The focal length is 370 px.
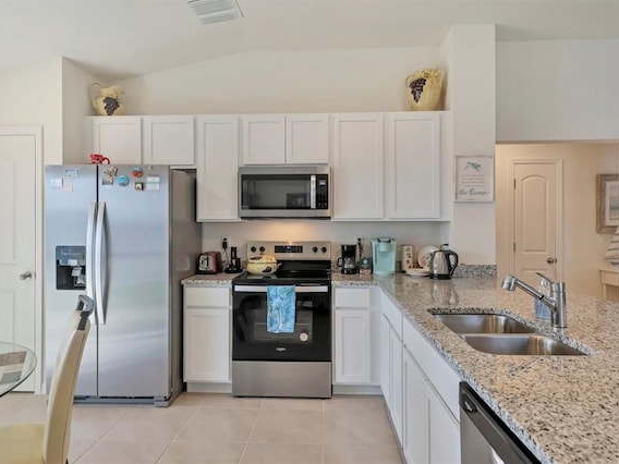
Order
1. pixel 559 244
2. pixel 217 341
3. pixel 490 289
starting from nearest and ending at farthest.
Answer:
pixel 490 289
pixel 217 341
pixel 559 244

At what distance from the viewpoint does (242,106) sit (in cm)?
339

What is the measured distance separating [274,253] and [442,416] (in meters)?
2.22

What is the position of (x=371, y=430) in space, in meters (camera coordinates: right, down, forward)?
(0.39, 1.27, 2.36)

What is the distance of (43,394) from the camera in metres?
2.89

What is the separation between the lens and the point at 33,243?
115 inches

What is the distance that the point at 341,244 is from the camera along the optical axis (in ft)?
11.0

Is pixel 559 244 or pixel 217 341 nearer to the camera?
pixel 217 341

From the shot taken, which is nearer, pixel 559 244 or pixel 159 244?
pixel 159 244

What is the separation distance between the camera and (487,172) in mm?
2877

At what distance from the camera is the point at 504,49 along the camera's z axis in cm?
310

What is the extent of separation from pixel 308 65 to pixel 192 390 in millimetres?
2957

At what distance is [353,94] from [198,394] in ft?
9.41

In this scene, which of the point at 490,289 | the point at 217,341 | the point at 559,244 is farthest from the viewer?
the point at 559,244

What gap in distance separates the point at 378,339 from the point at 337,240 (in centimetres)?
98

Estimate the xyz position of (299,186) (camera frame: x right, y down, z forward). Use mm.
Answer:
(-83, -365, 2967)

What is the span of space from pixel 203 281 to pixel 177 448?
3.65 ft

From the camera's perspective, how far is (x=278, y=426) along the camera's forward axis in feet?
7.91

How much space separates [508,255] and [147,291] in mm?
3934

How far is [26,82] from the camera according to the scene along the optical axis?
9.58 feet

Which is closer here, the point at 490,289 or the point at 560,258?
the point at 490,289

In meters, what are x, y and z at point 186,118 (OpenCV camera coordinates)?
(-1.02, -0.95, 3.07)

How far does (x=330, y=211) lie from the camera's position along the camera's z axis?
3.00 m
